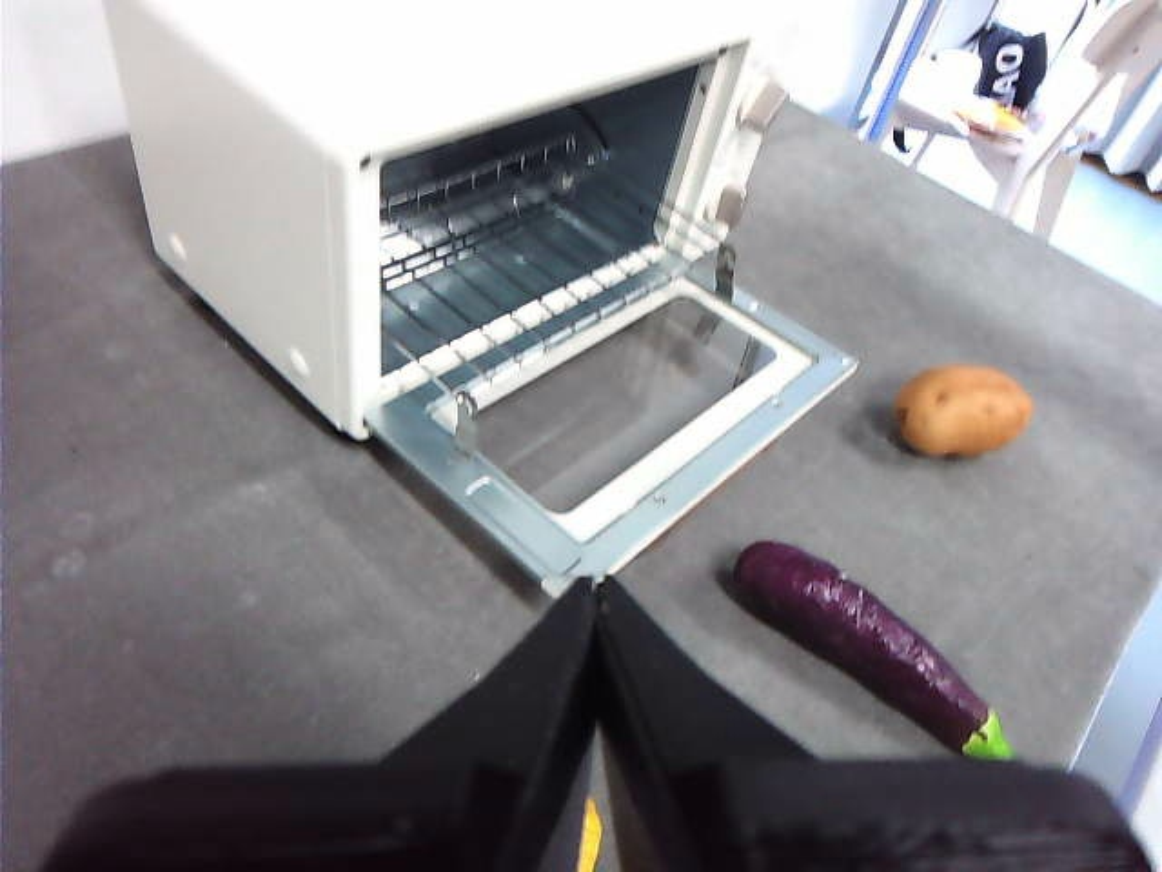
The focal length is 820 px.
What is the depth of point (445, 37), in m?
0.415
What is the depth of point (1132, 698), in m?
0.476
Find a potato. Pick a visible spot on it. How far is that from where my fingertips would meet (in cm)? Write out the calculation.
Where the fingertips would meet: at (601, 635), depth ≈ 12.3 cm
Potato: at (954, 409), depth ≈ 54.9 cm
Ahead = object depth - fingertip depth = 54.9 - 12.3 = 42.6 cm
Right of the fingertips ≈ 23.7 cm
Down from the fingertips ≈ -4.8 cm
Distance = sqrt(ahead^2 + right^2 + down^2) = sqrt(42.6^2 + 23.7^2 + (-4.8)^2) = 49.0 cm
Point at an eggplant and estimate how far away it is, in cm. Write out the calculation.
Location: (801, 594)
Edges: (859, 679), (901, 618)
Span in pixels = sqrt((901 - 859)^2 + (679 - 618)^2) = 74 px
Actual span ≈ 4.0 cm
Distance from the camera = focal length * actual span / span in pixels = 820 * 4.0 / 74 = 44.3 cm
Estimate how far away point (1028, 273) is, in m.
0.789
